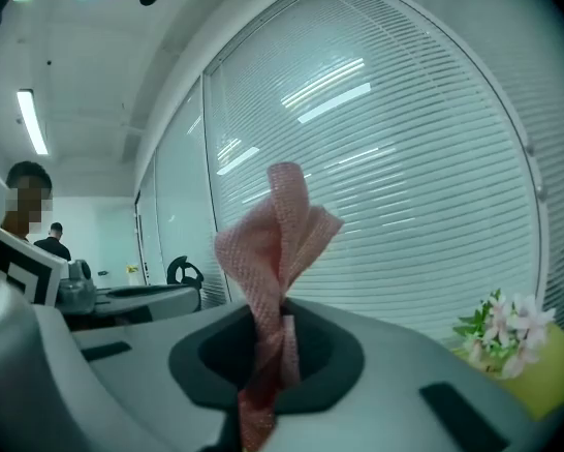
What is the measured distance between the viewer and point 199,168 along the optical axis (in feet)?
2.454

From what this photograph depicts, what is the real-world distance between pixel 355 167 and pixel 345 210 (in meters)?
0.115

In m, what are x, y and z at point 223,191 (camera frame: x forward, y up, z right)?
(0.657, 0.152, -0.260)

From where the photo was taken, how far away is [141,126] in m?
1.793

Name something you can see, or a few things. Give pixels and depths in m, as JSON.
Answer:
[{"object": "pink cloth", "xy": [277, 238], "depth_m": 0.090}]

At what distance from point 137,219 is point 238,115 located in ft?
10.777

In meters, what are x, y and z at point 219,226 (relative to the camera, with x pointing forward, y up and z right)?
(0.678, -0.001, -0.285)

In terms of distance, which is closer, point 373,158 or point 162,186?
point 373,158

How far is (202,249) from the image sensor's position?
0.773m

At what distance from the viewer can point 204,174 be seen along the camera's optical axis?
0.725 metres

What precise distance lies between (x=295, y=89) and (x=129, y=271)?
1.907 m

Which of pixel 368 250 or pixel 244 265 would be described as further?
pixel 368 250

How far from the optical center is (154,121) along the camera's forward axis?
1.420 m

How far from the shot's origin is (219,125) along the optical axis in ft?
2.158

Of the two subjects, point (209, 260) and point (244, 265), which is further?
point (209, 260)

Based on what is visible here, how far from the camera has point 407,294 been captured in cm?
31.7

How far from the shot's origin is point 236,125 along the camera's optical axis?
59.4 centimetres

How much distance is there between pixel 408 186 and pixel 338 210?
0.182 m
